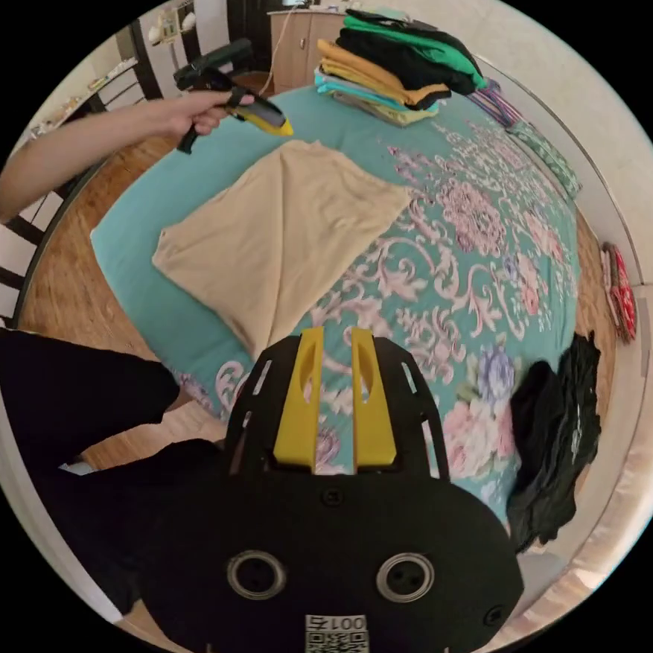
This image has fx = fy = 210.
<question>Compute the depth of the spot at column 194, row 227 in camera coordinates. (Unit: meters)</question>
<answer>Around 0.257 meters.</answer>
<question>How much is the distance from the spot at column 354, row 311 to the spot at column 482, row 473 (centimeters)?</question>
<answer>That's roughly 39.1 centimeters.</answer>
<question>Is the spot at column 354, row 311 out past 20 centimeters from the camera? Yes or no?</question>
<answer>yes</answer>
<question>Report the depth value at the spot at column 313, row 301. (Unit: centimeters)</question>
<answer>About 27.2 centimeters.</answer>
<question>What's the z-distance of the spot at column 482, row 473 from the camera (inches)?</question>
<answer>It's about 10.4 inches away.</answer>
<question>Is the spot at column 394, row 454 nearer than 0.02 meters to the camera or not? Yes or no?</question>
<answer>no</answer>
